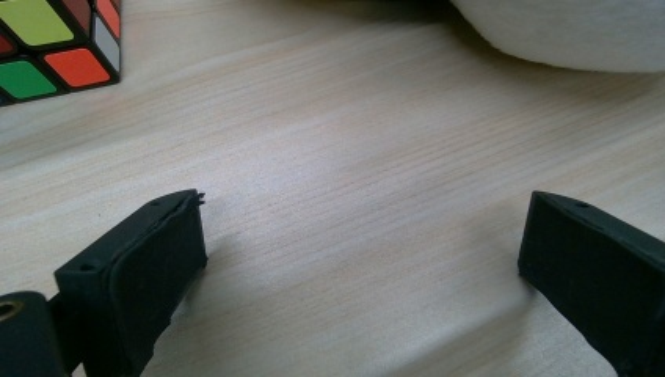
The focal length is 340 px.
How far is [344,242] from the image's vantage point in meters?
0.103

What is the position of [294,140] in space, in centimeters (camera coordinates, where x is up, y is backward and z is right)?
(1.7, -11.9, -1.3)

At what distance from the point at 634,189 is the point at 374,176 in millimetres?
85

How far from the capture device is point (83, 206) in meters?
0.108

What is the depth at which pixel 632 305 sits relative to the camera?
61mm

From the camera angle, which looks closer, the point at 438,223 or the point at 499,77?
the point at 438,223

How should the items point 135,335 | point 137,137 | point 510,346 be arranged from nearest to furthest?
point 135,335 → point 510,346 → point 137,137

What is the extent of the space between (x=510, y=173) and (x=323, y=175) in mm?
62

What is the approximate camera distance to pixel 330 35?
14.1cm

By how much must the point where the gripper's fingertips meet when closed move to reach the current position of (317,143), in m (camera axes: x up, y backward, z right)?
(0.023, -0.005, -0.015)

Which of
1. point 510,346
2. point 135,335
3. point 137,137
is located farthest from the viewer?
point 137,137

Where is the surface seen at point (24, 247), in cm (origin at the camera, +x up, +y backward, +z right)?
(-1.8, -10.2, -9.3)

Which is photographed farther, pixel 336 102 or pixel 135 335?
pixel 336 102

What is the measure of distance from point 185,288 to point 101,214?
0.051 meters

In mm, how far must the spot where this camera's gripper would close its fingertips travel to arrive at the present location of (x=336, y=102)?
42

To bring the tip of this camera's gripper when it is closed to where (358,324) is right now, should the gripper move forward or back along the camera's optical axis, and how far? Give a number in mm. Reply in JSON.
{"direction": "back", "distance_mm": 20}

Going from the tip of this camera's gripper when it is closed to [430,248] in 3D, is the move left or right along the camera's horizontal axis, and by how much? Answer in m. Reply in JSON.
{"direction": "right", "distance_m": 0.020}

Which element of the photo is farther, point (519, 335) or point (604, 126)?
point (604, 126)

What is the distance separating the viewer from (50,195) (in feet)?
0.359

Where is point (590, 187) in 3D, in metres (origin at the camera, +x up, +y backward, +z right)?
(0.000, -0.111, 0.085)

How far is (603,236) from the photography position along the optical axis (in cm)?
6.5

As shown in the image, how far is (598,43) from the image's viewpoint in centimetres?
10.0

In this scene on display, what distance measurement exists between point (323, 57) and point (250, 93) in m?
0.033

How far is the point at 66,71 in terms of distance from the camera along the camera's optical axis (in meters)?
0.118

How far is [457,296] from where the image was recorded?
0.096 meters

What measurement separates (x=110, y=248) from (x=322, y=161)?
6.9cm

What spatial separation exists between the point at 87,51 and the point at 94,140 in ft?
0.098
